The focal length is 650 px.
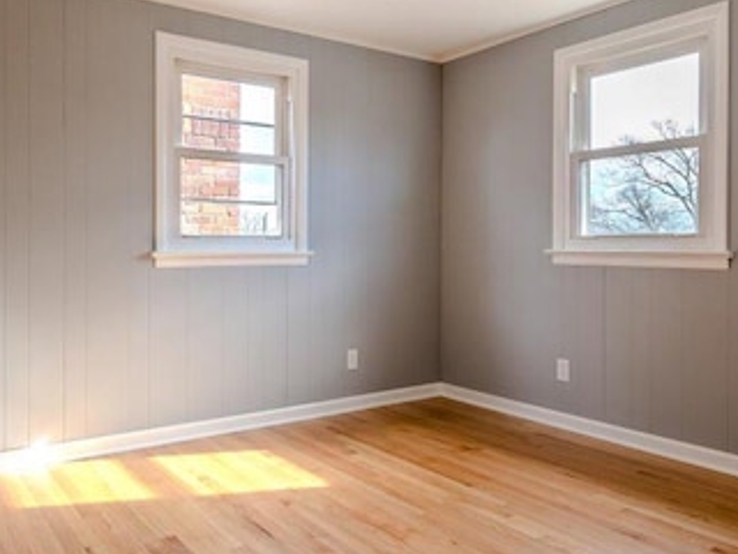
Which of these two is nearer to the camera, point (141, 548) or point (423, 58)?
point (141, 548)

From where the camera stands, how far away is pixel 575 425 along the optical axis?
394cm

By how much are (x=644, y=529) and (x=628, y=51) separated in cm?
249

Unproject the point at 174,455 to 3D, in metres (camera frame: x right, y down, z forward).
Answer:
(-1.03, 0.93, 3.35)

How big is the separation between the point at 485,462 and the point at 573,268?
1.32 metres

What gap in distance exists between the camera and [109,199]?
335cm

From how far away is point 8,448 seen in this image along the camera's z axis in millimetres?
3085

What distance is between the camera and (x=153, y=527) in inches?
97.6

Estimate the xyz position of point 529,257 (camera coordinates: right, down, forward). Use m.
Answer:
(1.01, -0.13, 4.18)

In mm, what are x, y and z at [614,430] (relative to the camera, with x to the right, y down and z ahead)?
(1366, 856, 3741)

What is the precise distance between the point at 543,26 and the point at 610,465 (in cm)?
258

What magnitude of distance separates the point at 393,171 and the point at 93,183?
206 centimetres

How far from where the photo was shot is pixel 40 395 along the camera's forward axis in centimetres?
317

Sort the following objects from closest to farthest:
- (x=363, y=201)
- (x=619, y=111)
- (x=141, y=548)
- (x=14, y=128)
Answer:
(x=141, y=548)
(x=14, y=128)
(x=619, y=111)
(x=363, y=201)

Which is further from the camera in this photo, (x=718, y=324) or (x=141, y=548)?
(x=718, y=324)

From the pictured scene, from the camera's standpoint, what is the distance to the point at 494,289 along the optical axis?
442cm

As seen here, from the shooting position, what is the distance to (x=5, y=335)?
3061 mm

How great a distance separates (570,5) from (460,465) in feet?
8.60

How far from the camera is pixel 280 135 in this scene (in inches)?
159

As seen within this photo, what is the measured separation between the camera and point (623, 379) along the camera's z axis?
370 centimetres

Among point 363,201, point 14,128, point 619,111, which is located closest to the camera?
point 14,128

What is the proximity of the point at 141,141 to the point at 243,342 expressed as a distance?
4.29 ft
